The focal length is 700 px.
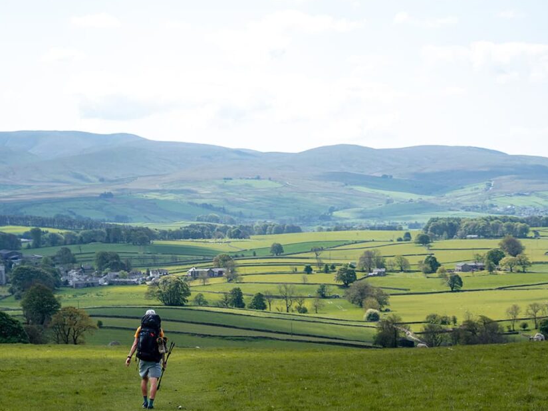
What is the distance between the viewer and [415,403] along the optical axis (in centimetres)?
1872

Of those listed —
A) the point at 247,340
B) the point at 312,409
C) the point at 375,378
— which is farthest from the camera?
the point at 247,340

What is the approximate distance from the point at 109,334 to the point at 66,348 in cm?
3342

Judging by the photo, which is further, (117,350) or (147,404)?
(117,350)

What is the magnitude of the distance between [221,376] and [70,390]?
662 cm

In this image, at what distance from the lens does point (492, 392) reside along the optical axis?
19426 mm

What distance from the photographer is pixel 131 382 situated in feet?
89.1

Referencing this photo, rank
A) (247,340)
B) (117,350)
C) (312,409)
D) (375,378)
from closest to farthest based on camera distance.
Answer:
(312,409)
(375,378)
(117,350)
(247,340)

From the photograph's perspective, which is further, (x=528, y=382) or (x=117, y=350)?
(x=117, y=350)

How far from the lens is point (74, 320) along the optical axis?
6706cm

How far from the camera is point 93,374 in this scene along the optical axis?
28704 millimetres

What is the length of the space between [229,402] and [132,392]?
4.66m

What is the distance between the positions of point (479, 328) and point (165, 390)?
191ft

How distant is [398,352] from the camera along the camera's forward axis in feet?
125

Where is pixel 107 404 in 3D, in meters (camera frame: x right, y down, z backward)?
(-5.17, 6.18, -21.62)

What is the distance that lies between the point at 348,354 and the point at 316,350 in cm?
719

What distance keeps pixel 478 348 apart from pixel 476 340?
41176mm

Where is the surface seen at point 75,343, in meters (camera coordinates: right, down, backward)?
(-19.17, 13.35, -67.10)

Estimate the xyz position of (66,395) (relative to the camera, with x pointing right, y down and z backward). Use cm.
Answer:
(-675, 619, -2265)

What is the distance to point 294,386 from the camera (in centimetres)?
2347

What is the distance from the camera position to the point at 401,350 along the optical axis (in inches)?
1562

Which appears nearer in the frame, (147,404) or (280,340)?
(147,404)

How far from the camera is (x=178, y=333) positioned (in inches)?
3036
